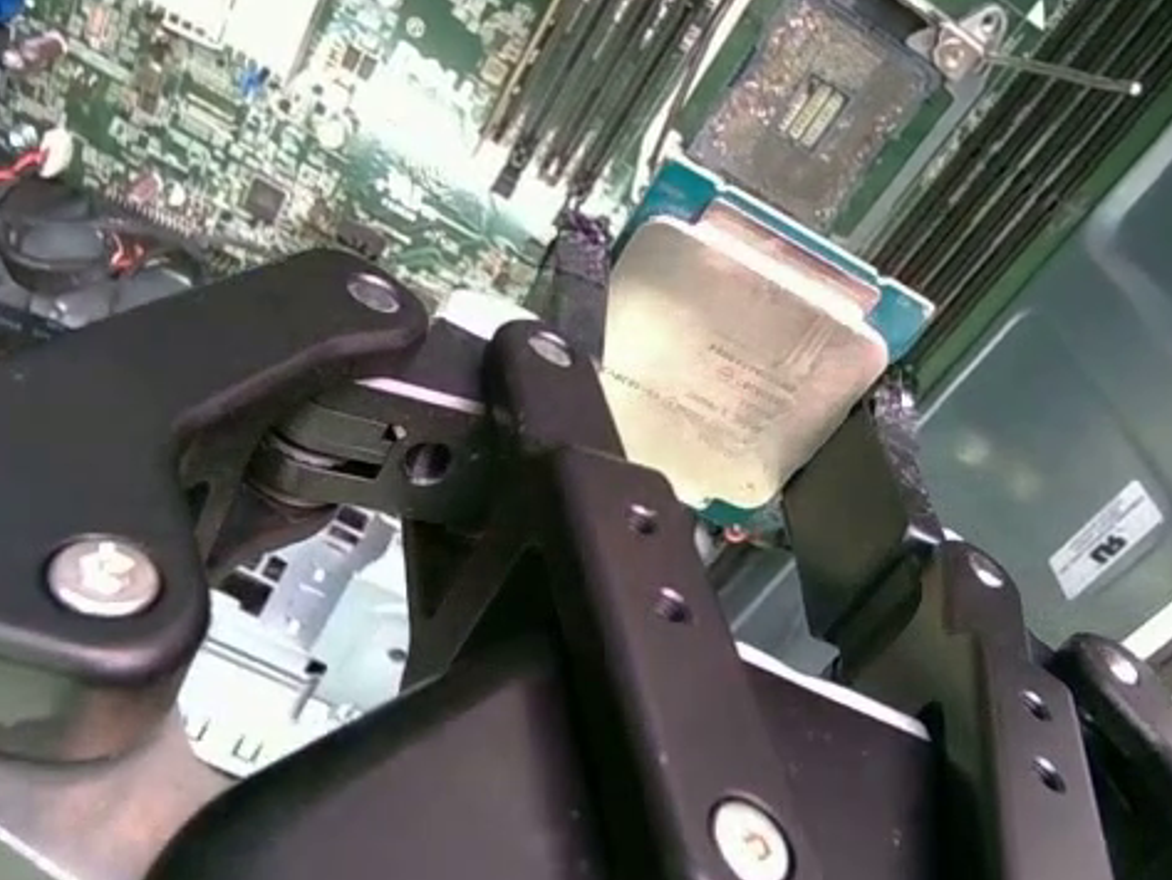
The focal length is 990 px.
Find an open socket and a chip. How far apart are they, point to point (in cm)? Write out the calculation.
Open socket: pixel (843, 85), depth ≈ 28.3 cm
Chip: pixel (749, 358), depth ≈ 14.4 cm
Gap across the image ≈ 10.0 cm
Depth gap = 28.3 - 14.4 = 13.9 cm
Straight-line distance = √(gap across the image² + depth gap²) = √(10.0² + 13.9²) = 17.1 cm
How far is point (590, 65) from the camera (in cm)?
28.3
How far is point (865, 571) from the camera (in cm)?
13.1
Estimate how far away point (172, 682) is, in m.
0.061
